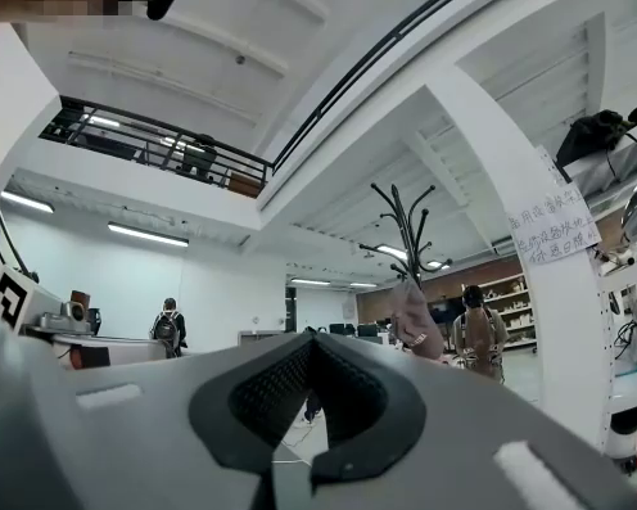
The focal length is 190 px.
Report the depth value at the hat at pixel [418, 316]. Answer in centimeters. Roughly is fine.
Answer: 56 cm
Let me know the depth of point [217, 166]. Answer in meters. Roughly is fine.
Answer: 2.64 m
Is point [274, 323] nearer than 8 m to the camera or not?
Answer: Yep
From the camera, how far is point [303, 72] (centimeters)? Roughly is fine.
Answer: 248 cm
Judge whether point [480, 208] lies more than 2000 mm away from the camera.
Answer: Yep
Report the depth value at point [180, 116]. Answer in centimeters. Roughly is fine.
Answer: 331 cm
